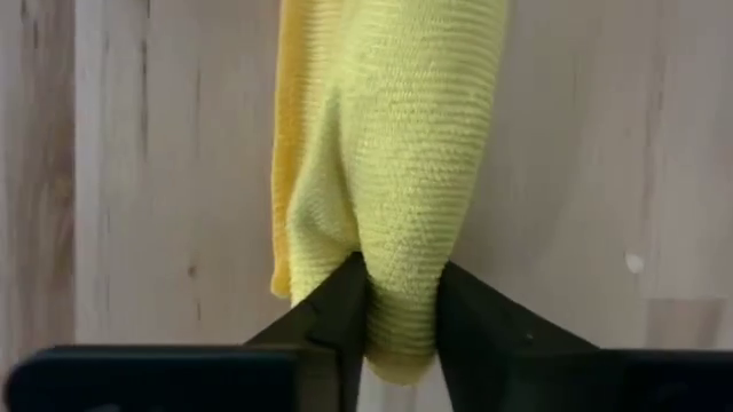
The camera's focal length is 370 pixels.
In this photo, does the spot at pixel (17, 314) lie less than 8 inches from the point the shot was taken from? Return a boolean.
True
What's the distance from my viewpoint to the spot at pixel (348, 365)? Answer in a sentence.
I'd estimate 3 inches.
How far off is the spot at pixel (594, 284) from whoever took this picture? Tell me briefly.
4 inches or so.
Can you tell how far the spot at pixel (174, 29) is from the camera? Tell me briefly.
Looks like 3 inches.
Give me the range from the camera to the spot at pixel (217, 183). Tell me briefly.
4 inches, roughly.
